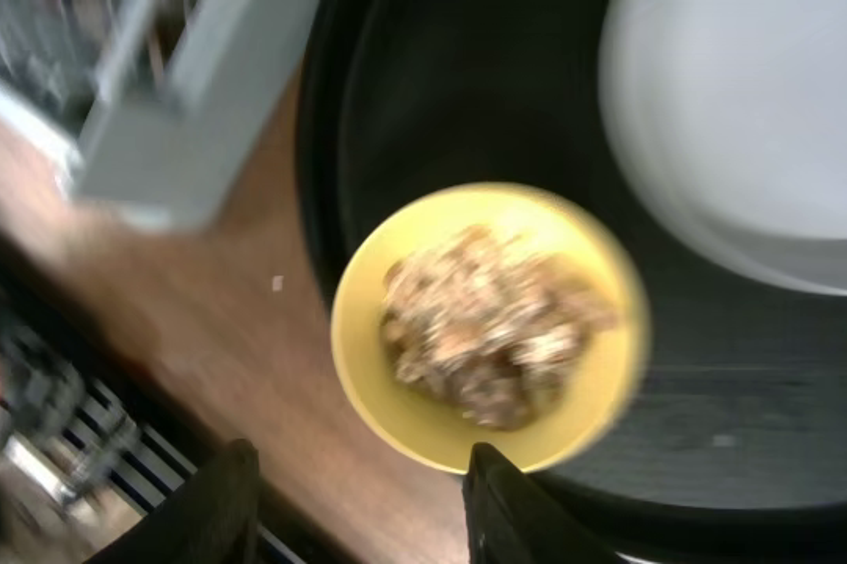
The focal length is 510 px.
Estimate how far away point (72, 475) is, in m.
0.305
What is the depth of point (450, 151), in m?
0.241
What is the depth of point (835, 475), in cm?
21.9
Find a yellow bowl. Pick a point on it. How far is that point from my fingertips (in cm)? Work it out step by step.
Where the fingertips would meet: pixel (356, 467), depth ≈ 9.5 cm
Yellow bowl: pixel (416, 423), depth ≈ 22.4 cm
Ahead = object depth - fingertip depth = 22.4 - 9.5 = 12.9 cm
Right of the fingertips ≈ 2.6 cm
Down from the fingertips ≈ 2.8 cm
Total distance = √(ahead² + right² + down²) = √(12.9² + 2.6² + 2.8²) = 13.5 cm
